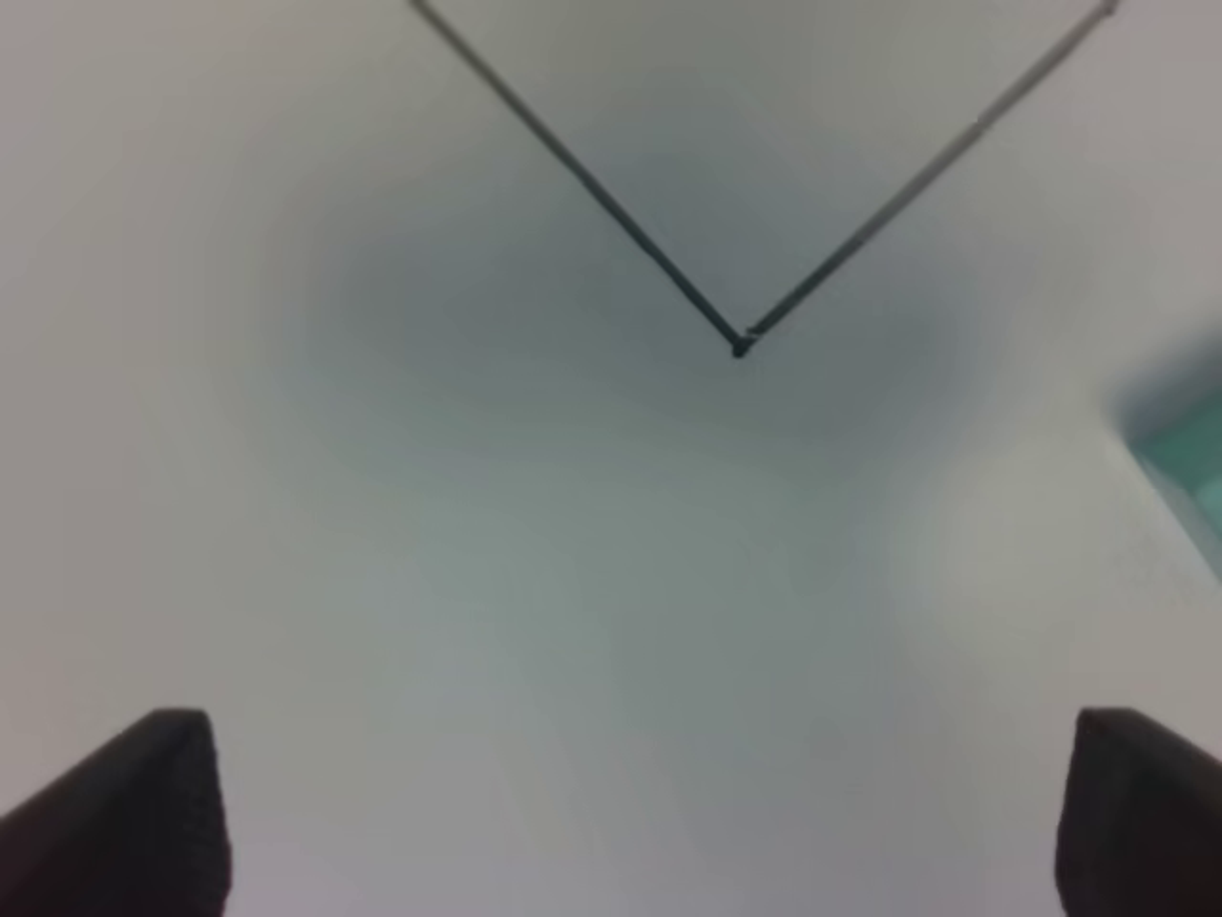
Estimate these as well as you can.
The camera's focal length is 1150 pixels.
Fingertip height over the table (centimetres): 14.5
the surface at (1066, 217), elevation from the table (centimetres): 0.0
